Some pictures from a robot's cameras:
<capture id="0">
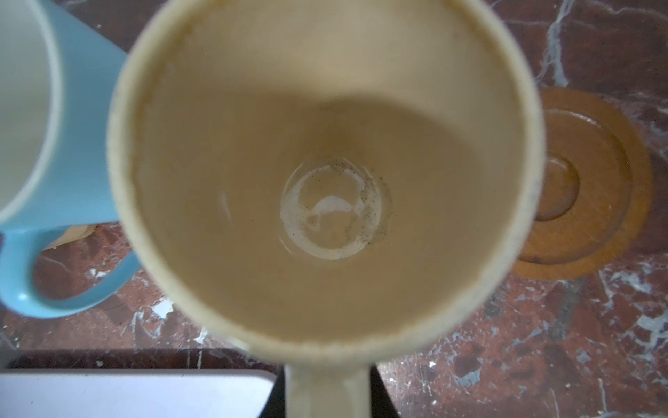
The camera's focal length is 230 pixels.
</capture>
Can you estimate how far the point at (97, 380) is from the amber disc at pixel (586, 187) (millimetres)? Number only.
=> 382
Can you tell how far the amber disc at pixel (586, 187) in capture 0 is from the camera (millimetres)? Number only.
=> 143
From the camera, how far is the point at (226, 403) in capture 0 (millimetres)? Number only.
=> 181
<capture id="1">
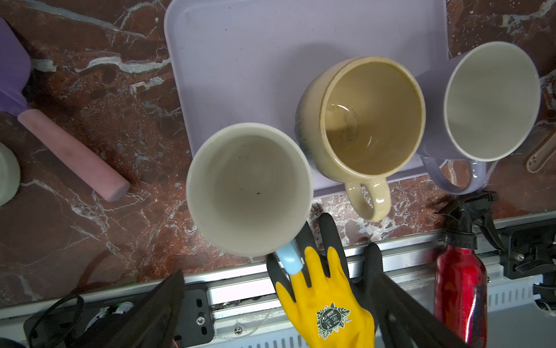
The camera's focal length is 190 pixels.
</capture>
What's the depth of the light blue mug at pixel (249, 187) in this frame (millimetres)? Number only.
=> 229
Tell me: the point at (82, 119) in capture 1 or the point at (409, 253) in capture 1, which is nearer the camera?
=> point at (82, 119) in capture 1
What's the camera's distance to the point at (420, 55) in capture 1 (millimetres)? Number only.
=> 236
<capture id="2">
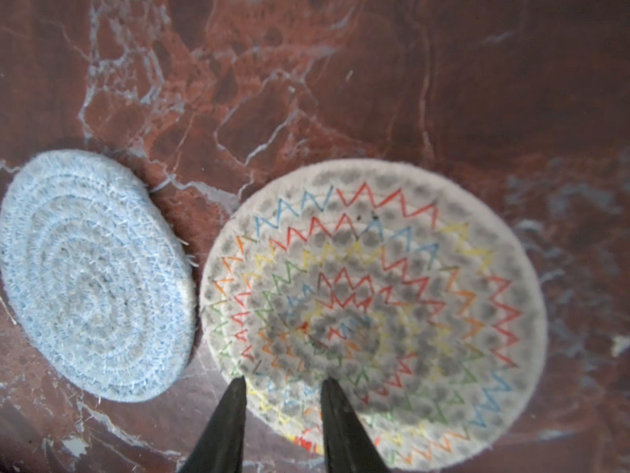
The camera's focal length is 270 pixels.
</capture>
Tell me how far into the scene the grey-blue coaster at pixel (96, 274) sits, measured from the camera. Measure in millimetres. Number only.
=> 101
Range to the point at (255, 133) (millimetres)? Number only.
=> 85
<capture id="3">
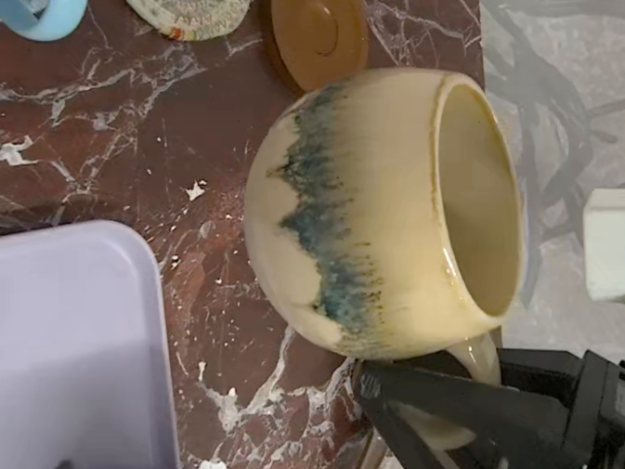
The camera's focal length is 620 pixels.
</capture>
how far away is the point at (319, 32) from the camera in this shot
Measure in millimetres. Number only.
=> 461
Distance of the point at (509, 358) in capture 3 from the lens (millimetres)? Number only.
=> 248
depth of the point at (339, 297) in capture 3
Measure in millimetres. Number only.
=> 207
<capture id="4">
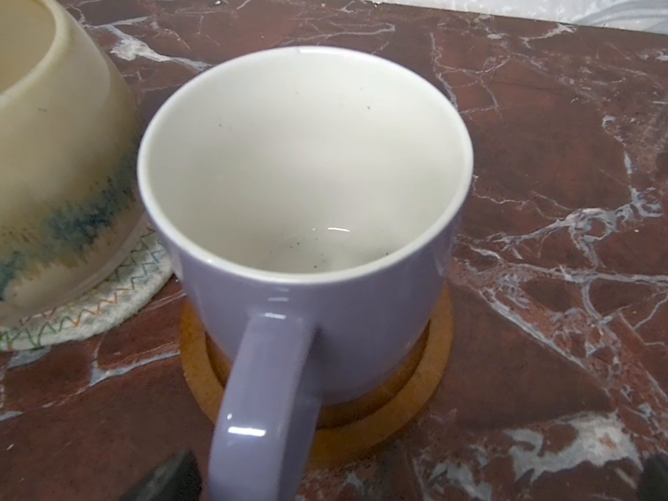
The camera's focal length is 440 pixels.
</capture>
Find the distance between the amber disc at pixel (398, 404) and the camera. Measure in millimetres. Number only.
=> 166
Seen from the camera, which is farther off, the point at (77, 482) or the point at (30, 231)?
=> point at (77, 482)
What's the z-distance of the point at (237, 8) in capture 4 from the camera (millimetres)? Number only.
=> 353
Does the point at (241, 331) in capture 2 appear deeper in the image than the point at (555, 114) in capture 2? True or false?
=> true
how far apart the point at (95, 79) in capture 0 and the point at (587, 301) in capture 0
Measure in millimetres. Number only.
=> 275
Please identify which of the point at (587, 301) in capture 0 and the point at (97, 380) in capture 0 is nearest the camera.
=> point at (587, 301) in capture 0
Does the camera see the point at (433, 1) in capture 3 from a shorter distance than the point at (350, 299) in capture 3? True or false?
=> false
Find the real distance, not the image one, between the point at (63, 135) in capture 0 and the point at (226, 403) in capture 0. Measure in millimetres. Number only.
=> 194
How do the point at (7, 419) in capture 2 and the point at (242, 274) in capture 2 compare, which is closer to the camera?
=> point at (242, 274) in capture 2
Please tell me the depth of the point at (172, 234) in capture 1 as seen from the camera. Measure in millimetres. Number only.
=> 232
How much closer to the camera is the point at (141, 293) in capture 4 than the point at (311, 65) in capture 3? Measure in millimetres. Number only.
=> 251
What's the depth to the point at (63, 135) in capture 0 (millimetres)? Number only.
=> 73
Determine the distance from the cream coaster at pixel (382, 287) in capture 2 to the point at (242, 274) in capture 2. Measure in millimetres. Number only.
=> 46
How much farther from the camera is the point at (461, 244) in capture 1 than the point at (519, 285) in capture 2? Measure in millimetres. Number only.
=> 161
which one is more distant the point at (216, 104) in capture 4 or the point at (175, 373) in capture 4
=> point at (175, 373) in capture 4
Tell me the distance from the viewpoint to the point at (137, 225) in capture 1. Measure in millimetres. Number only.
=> 227
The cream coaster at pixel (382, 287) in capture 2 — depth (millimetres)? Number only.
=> 84
